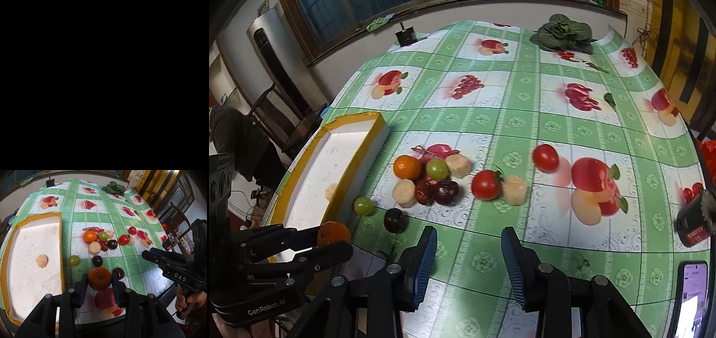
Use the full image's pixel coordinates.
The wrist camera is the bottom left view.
the surface at 100,319 distance from lens	0.133 m.
the round orange tangerine @ 99,279 camera range	0.102 m.
larger camera distance the green checked fruit-print cloth @ 129,263 or the dark plum @ 119,273	The green checked fruit-print cloth.
closest between the surface at 136,203 and the surface at 64,206	The surface at 64,206.
